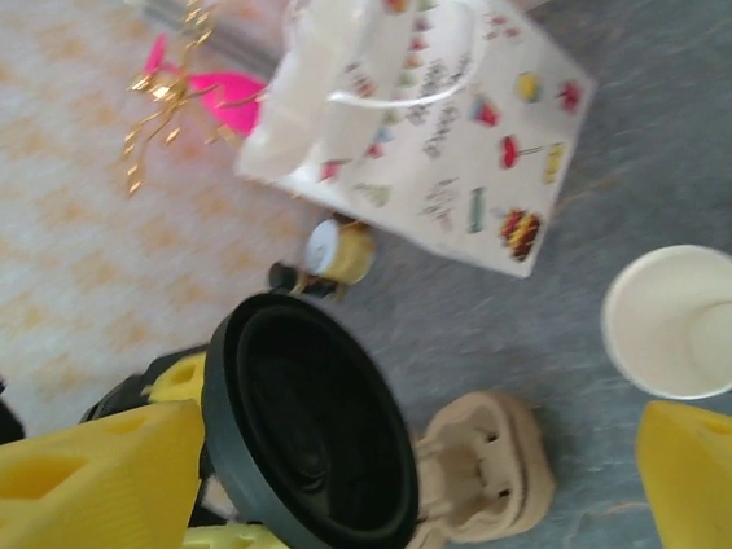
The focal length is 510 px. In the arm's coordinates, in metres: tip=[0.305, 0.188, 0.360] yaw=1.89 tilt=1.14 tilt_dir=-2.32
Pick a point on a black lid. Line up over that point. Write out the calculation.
Black lid: at (308, 443)
Going straight down, the gripper lands: right of the image
Error right in the image ≈ -0.081 m
Error up in the image ≈ 0.003 m
Image right, in the arm's axes = (cos(yaw), sin(yaw)) = (cos(1.89), sin(1.89)) = (-0.314, 0.949)
Image up, in the arm's axes = (-sin(yaw), cos(yaw)) = (-0.949, -0.314)
Move = error right × image right + error up × image up = -0.081 × (-0.314, 0.949) + 0.003 × (-0.949, -0.314) = (0.023, -0.078) m
New position = tip + move = (0.305, 0.188) + (0.023, -0.078) = (0.328, 0.110) m
Distance to move = √(0.023² + (-0.078)²) = 0.081 m
Lined up before moving (within 0.02 m)? 0.081 ≥ 0.02, so no
